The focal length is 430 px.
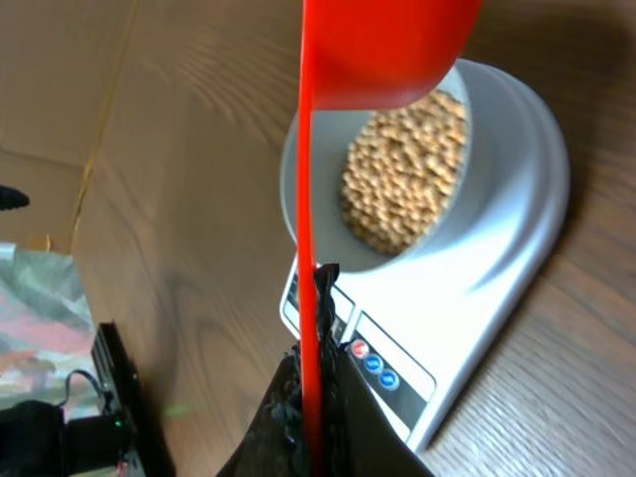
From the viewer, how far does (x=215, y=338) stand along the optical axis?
45.1 cm

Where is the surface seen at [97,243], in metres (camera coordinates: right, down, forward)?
(-0.417, 0.009, 0.797)

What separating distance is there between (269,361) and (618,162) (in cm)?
29.2

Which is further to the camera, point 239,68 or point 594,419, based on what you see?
point 239,68

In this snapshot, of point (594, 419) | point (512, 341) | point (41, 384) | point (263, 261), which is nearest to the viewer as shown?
point (594, 419)

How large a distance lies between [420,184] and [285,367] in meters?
0.165

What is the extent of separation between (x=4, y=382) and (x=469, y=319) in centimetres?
122.3

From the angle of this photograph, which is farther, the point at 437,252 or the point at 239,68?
the point at 239,68

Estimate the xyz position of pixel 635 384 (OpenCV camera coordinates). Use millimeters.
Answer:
(140, 64, 192)

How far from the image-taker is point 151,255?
0.599 meters

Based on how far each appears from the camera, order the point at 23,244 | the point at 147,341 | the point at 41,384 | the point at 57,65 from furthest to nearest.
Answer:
the point at 41,384 → the point at 23,244 → the point at 57,65 → the point at 147,341

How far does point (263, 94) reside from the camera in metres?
0.441

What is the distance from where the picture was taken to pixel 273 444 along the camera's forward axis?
6.1 centimetres

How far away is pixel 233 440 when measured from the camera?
40.6 cm

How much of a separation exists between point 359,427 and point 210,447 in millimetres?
429

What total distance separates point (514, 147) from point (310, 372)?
17.3cm

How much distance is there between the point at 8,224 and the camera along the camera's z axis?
2.851ft

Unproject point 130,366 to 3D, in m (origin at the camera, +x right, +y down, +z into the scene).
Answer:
(-0.269, 0.183, 0.607)

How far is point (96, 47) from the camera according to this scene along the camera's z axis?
79.3cm

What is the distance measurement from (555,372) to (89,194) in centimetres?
90.2

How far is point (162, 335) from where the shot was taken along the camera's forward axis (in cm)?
54.4

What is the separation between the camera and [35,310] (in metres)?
0.993
